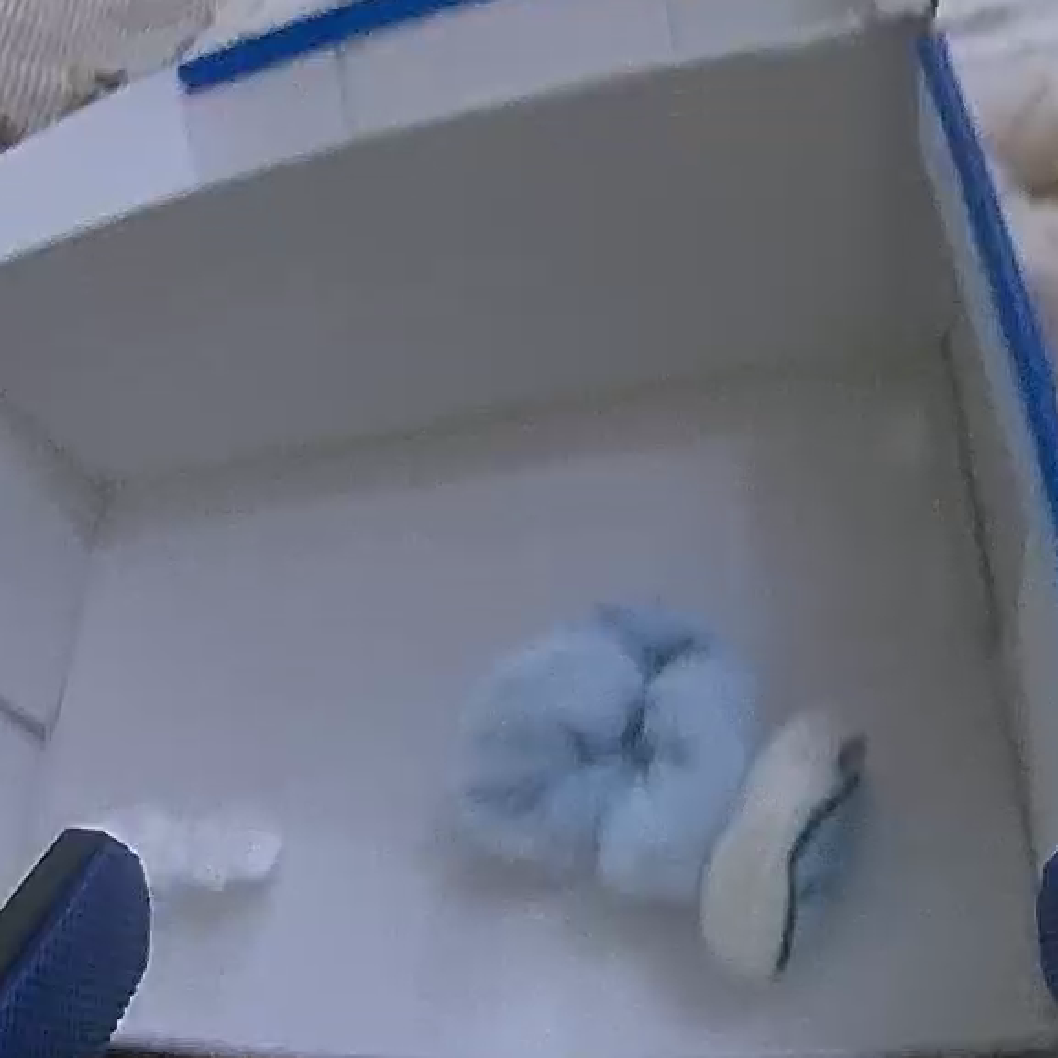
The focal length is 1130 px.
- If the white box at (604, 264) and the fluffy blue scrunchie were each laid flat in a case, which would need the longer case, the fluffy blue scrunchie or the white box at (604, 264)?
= the white box
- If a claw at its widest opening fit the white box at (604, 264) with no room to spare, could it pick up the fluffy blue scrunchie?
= yes
